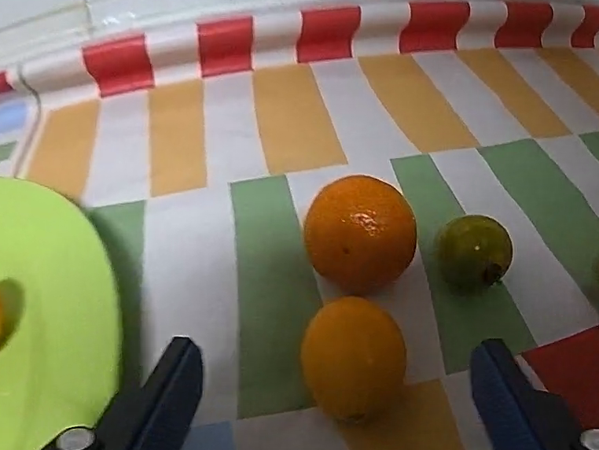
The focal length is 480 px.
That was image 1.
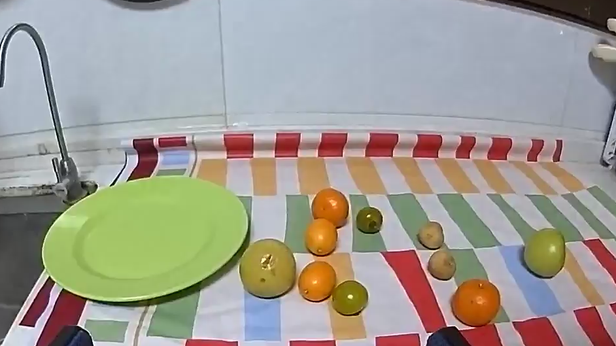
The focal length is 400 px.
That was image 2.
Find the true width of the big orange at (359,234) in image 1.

Around 4 cm across.

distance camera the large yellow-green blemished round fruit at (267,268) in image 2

32 cm from the camera.

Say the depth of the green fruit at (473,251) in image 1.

Roughly 17 cm from the viewpoint.

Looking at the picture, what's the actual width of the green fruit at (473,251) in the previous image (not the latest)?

3 cm wide.

